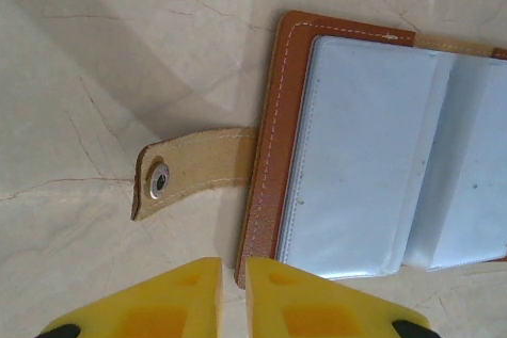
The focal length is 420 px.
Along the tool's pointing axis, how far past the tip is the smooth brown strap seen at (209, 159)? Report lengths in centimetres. 5.2
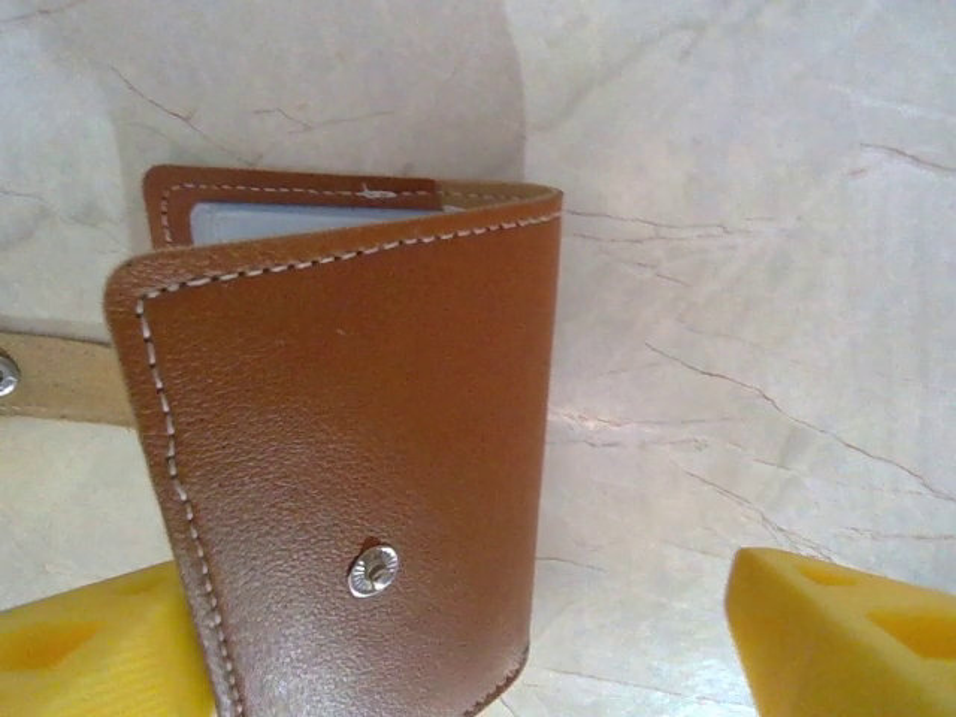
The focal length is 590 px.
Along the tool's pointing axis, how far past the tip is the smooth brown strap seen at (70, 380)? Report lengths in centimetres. 5.4
